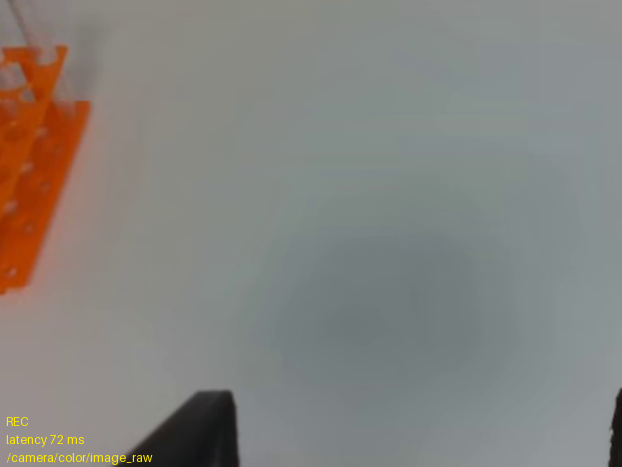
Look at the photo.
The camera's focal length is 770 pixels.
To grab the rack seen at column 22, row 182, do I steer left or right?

Left

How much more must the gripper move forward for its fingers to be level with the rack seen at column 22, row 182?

14.4 inches

